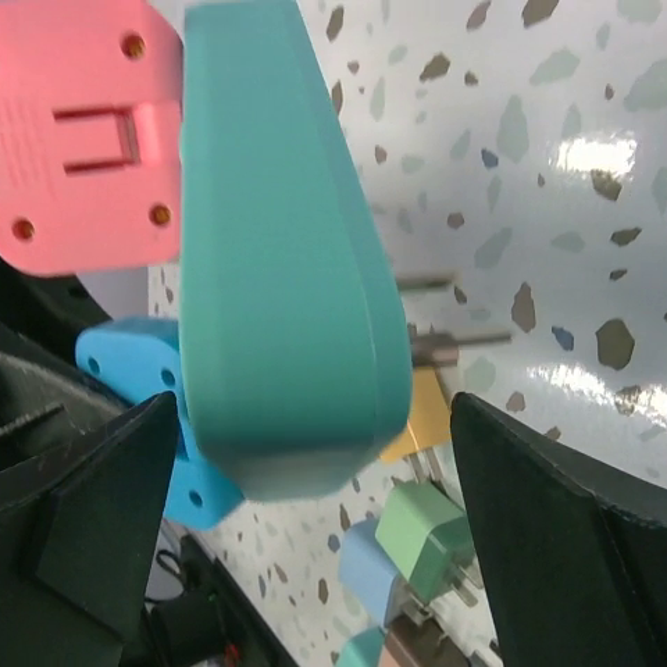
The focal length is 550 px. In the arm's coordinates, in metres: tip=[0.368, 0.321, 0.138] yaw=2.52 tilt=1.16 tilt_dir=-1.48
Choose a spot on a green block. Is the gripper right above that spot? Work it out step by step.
Green block: pixel (423, 531)
Going straight down, the gripper lands at: (573, 367)
Error right in the image ~ -0.057 m
Error up in the image ~ -0.085 m
Image right, in the arm's axes = (cos(yaw), sin(yaw)) = (cos(2.52), sin(2.52)) = (-0.813, 0.582)
Image up, in the arm's axes = (-sin(yaw), cos(yaw)) = (-0.582, -0.813)
Move = error right * image right + error up * image up = -0.057 * (-0.813, 0.582) + (-0.085) * (-0.582, -0.813) = (0.096, 0.036) m
New position = tip + move = (0.368, 0.321) + (0.096, 0.036) = (0.464, 0.357) m
Distance to move = sqrt(0.096**2 + 0.036**2) = 0.103 m
Lined up (within 0.02 m)? 0.103 >= 0.02, so no
